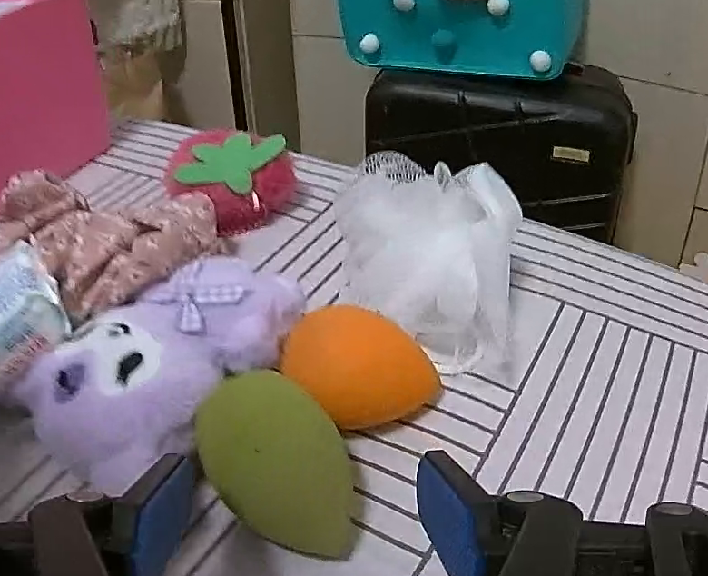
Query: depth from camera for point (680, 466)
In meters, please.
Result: Looks like 0.210 m.
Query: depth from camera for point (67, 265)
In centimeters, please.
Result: Around 23.8 cm.
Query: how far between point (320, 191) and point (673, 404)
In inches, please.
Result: About 8.1 in, straight-line.
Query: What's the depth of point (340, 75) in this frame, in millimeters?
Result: Maybe 1116 mm.
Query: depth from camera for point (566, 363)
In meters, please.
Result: It's about 0.250 m away.
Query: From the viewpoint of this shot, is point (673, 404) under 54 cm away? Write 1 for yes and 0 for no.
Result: 1
